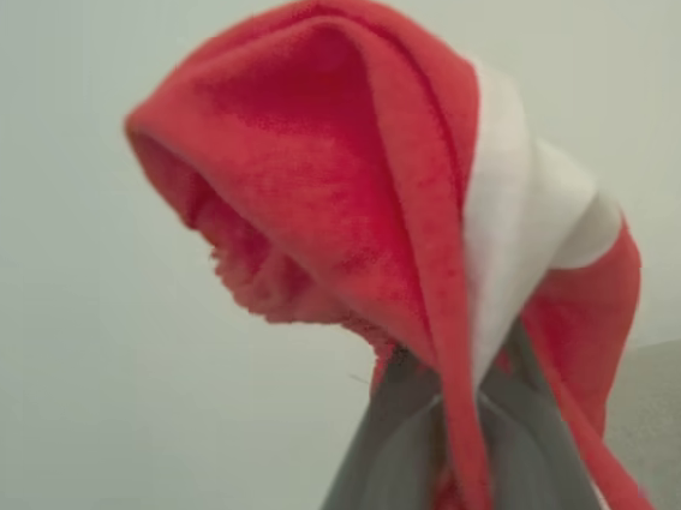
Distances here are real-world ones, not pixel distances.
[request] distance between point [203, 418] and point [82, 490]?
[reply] 7.7 in
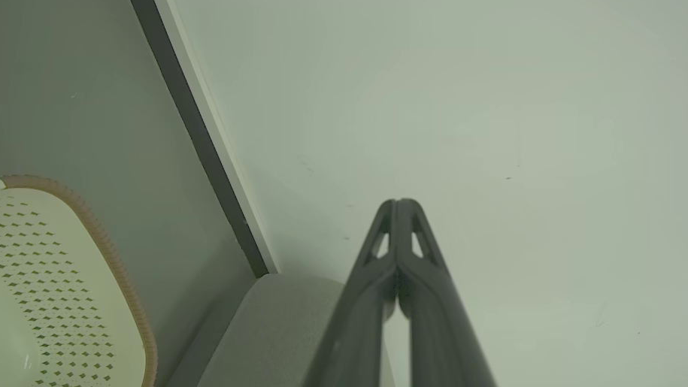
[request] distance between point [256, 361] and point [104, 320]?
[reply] 10.0 in
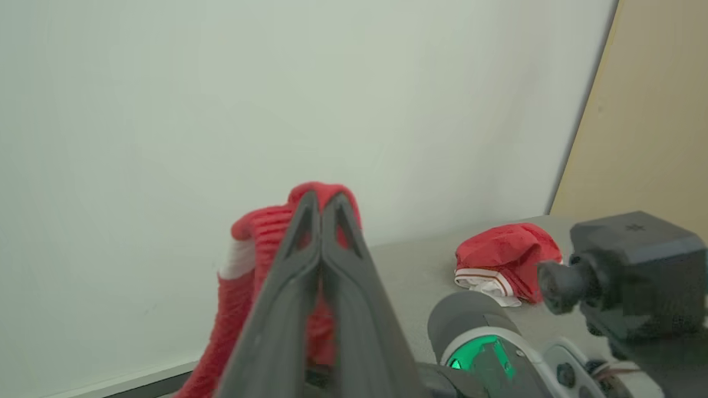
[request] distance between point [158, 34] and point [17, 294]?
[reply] 17.7 in
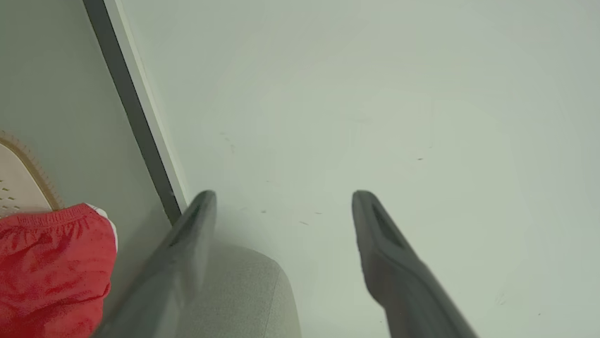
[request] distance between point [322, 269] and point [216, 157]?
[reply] 15.6 in
